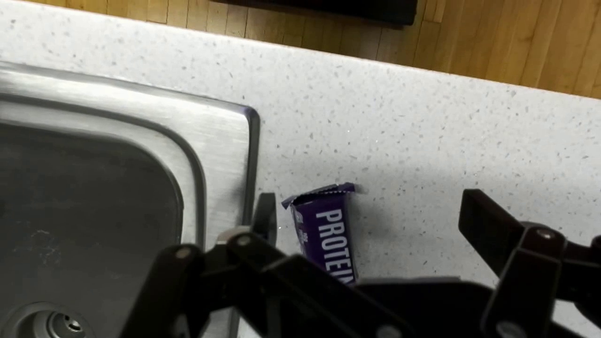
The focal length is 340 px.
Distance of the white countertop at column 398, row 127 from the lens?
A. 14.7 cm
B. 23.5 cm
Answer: B
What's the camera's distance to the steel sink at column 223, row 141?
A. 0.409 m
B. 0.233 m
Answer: B
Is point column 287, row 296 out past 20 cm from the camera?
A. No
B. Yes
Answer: A
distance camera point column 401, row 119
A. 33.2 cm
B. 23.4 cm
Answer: B
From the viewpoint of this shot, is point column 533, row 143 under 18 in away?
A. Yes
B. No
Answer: A
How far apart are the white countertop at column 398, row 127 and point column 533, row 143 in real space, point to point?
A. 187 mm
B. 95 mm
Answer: B
